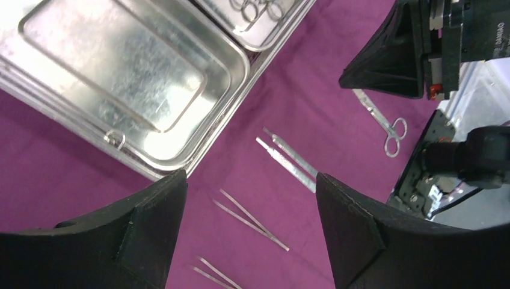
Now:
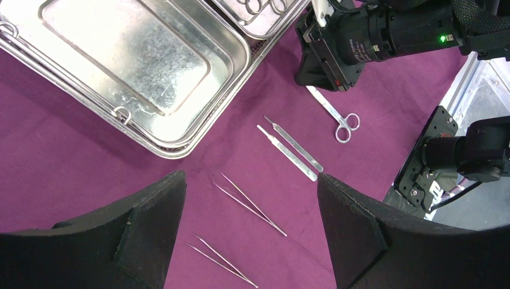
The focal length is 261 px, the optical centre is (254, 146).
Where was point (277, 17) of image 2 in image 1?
[274, 24]
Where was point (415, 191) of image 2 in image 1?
[415, 197]
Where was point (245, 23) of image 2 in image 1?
[241, 32]
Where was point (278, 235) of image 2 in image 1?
[280, 249]
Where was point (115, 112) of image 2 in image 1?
[107, 136]
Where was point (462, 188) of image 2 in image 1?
[461, 191]
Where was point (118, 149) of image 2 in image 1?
[112, 170]
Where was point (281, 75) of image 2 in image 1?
[279, 85]
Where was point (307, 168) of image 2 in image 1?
[307, 179]
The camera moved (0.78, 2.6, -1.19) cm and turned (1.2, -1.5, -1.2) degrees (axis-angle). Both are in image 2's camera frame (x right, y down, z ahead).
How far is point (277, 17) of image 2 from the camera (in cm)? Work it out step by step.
Match in image 1: (274, 24)
Lens distortion: small
Without the rotation = (274, 24) rotated by (-1.2, 1.5, 1.2) degrees = (283, 31)
Disparity in y = 31 - 17 = 14 px
Pixels from centre = 31 - 146 = -115 px
Depth = (focal length * move down - pixels from centre * move ahead) / disparity = (261 * 2.6 - (-115) * (-1.19)) / 14 = (678.6 - 136.85) / 14 = 541.75 / 14 = 38.7 cm
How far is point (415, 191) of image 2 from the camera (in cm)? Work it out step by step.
Match in image 1: (415, 197)
Lens distortion: small
Without the rotation = (415, 197) rotated by (-1.2, 1.5, 1.2) degrees = (424, 207)
Disparity in y = 207 - 191 = 16 px
Pixels from centre = 207 - 146 = 61 px
Depth = (focal length * move down - pixels from centre * move ahead) / disparity = (261 * 2.6 - 61 * (-1.19)) / 16 = (678.6 - (-72.59)) / 16 = 751.19 / 16 = 46.9 cm
